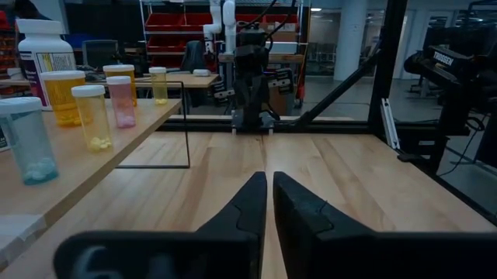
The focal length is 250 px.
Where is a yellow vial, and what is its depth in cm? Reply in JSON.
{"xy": [92, 115], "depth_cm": 23.6}
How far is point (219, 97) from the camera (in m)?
0.602
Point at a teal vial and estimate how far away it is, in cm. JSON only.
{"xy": [27, 139], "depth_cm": 18.2}
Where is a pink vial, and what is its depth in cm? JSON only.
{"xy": [121, 101], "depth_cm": 30.6}
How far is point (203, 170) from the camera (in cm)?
52.7
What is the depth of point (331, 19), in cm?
479.7
